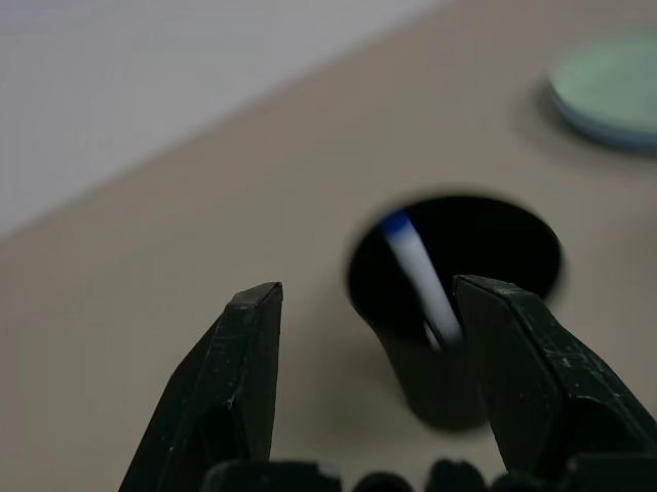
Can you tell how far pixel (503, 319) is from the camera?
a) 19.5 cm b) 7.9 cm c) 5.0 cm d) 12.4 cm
b)
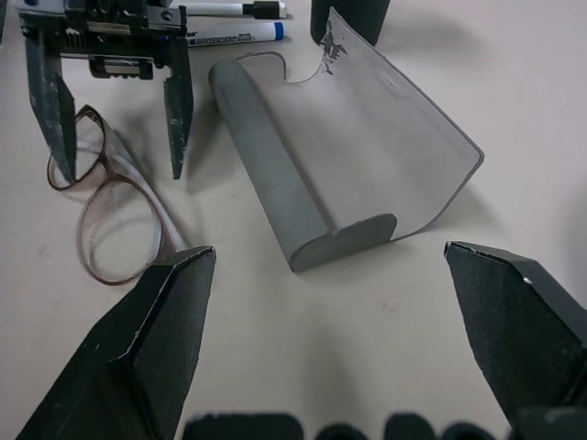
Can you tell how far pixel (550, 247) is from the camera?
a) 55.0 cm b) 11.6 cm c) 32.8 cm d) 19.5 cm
d)
